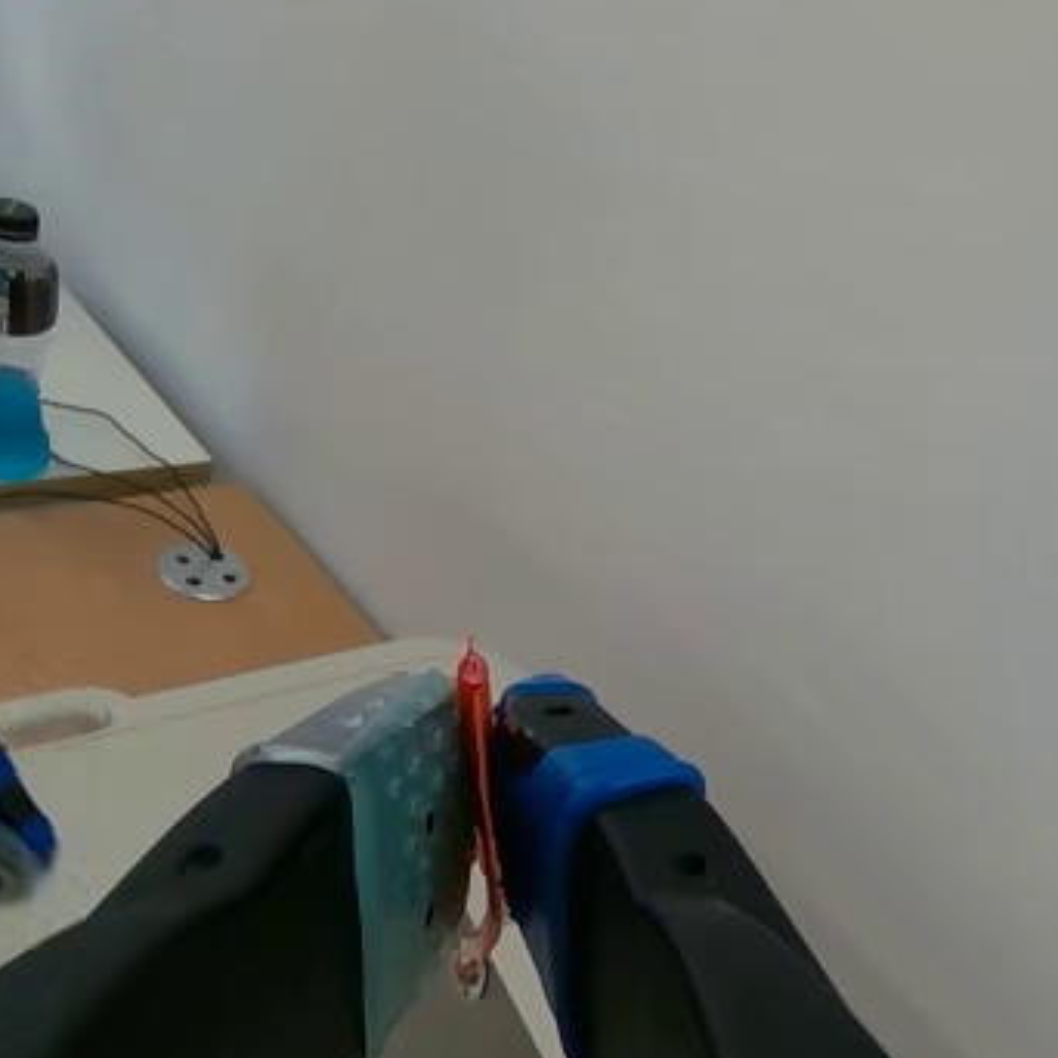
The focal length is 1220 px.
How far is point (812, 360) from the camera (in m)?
0.64
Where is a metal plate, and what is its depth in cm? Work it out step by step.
Pixel: (199, 576)
Opposite edges: (158, 566), (249, 582)
Span in pixels = √((249 − 158)² + (582 − 566)²) = 92 px
Actual span ≈ 7.3 cm
Depth = focal length × actual span ÷ span in pixels = 1220 × 7.3 ÷ 92 = 96.8 cm
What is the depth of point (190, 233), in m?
1.07
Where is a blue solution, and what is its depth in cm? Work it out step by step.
Pixel: (7, 447)
Opposite edges: (6, 369), (6, 477)
Span in pixels = 477 − 369 = 108 px
Actual span ≈ 8.8 cm
Depth = focal length × actual span ÷ span in pixels = 1220 × 8.8 ÷ 108 = 99.4 cm
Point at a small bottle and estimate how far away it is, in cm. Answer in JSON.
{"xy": [7, 270], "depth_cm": 88.1}
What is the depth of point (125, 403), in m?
1.13
